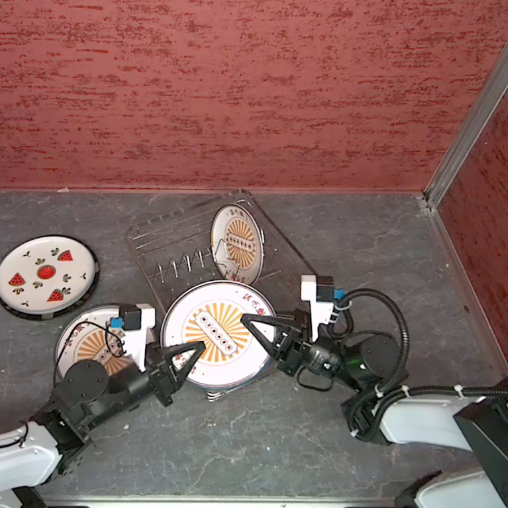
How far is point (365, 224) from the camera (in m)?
1.191
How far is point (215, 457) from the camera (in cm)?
82.9
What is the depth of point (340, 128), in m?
1.129
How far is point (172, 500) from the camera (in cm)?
80.2
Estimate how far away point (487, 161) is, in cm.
108.9
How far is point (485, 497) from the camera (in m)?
0.533
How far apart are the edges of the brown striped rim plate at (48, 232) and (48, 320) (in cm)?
21.6
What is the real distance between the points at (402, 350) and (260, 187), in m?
0.759
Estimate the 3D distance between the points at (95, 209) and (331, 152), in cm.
60.7
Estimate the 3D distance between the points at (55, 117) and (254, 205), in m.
0.501
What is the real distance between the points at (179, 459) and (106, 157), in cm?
71.8
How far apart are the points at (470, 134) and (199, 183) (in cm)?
65.9
